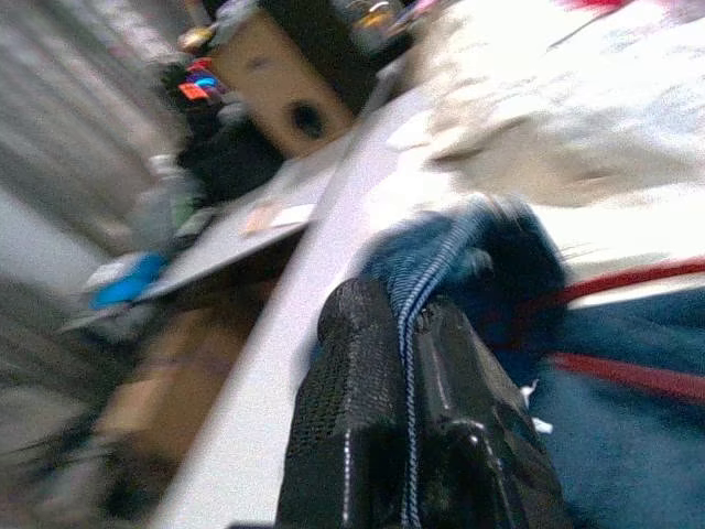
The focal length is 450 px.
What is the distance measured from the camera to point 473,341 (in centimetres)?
7.1

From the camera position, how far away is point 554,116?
13.90 inches

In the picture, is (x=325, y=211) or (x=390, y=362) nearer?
(x=390, y=362)

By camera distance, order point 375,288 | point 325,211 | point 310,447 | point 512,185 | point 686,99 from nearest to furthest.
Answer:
1. point 310,447
2. point 375,288
3. point 686,99
4. point 512,185
5. point 325,211

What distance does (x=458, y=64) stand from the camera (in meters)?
0.448

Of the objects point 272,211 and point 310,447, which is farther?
point 272,211

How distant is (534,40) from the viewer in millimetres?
388

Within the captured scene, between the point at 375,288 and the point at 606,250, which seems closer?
the point at 375,288

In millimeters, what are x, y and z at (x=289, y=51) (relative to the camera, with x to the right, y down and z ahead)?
(-146, -474, 945)

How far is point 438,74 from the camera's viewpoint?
0.479m

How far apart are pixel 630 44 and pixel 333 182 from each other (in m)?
0.620

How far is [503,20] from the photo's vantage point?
425mm

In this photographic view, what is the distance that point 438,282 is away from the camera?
0.087m

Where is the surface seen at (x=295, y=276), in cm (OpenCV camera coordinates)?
(-10.1, 0.6, 73.7)

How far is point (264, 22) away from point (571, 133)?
2.528 ft

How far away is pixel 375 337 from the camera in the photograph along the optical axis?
0.070 m

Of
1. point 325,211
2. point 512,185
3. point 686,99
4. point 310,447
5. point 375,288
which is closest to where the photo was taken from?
point 310,447

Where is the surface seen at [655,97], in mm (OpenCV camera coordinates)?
(216, -128, 320)

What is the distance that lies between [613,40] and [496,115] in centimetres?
10.0

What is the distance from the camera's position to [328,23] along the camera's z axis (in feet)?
3.407

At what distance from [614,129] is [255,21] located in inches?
31.88

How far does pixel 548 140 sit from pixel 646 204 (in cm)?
8.8
